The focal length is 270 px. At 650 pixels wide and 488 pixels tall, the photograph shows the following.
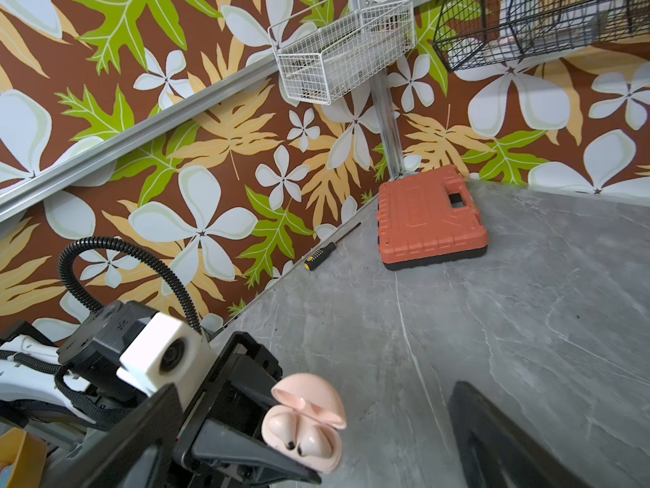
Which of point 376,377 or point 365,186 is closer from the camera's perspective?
point 376,377

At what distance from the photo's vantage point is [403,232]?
568 millimetres

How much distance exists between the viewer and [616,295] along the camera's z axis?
0.401m

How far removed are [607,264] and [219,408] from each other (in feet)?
1.849

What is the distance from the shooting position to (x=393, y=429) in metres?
0.374

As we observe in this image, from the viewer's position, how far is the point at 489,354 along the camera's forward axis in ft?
1.318

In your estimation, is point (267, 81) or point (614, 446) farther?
point (267, 81)

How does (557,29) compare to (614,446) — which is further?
(557,29)

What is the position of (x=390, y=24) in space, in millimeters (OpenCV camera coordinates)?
(138, -440, 594)

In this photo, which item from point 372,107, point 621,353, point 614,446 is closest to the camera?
point 614,446

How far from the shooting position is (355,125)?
78.1 centimetres

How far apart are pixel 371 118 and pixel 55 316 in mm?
855

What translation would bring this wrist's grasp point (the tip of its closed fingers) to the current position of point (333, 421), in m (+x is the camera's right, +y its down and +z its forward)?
(0.009, 0.045, 0.063)

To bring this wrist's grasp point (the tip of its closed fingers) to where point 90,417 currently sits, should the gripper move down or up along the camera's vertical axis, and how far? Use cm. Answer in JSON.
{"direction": "down", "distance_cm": 7.9}

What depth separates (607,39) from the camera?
352 millimetres

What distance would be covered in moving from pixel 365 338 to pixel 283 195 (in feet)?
1.280

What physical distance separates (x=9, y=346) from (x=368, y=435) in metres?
0.478

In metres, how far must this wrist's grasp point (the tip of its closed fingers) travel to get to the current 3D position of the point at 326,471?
0.089

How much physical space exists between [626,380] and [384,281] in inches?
13.10

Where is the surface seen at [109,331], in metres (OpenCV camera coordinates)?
(-0.125, 0.047, 0.151)

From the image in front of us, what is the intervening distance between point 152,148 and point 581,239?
0.771 metres

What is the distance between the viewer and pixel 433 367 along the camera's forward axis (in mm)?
415

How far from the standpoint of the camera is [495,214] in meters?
0.595

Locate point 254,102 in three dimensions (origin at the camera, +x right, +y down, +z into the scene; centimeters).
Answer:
(-15.5, -28.9, 59.1)

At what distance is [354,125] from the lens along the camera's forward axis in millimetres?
778

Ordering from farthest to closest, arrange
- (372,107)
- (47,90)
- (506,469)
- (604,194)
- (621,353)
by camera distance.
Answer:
(372,107), (604,194), (47,90), (621,353), (506,469)

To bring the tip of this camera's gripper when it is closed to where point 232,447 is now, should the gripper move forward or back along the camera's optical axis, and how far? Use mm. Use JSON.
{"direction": "forward", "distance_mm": 71}
